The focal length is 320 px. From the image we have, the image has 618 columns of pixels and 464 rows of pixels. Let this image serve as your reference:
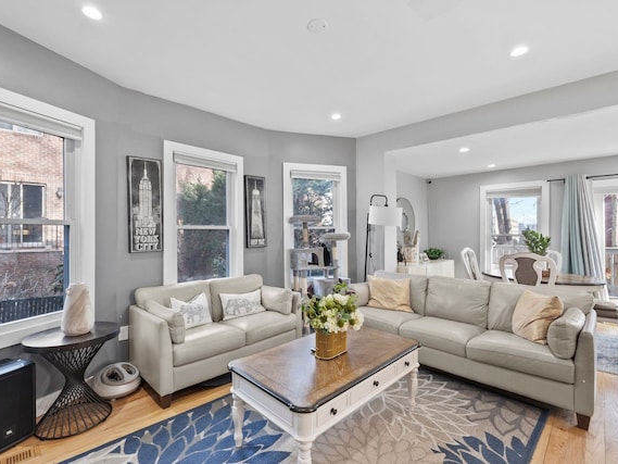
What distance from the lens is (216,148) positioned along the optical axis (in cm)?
368

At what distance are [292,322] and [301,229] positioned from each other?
1.46 metres

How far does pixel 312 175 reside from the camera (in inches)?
175

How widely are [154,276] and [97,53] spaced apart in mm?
1958

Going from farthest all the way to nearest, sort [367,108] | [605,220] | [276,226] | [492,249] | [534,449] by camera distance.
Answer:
[492,249]
[605,220]
[276,226]
[367,108]
[534,449]

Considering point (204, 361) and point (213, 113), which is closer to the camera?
point (204, 361)

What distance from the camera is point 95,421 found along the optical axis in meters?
2.19

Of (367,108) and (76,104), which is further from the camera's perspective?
(367,108)

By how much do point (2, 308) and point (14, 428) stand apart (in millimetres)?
795

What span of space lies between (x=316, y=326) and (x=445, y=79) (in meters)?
2.44

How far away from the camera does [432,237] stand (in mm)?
6862

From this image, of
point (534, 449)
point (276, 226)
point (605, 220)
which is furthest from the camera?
point (605, 220)

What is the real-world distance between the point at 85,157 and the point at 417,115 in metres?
3.44

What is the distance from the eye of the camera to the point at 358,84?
2.96m

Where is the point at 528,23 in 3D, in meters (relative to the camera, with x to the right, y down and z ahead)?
(1.42, -1.35, 2.12)

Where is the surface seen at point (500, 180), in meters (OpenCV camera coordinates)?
(3.50, -0.94, 5.98)

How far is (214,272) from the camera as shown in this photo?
3.72 metres

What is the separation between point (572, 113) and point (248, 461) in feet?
12.5

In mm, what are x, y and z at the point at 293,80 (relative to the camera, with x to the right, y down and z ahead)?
(-141, -1362, 2874)

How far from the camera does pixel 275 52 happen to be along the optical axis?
2412mm

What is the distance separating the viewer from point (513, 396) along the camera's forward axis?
2575mm

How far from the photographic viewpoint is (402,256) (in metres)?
5.46

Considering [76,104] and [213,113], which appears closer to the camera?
[76,104]
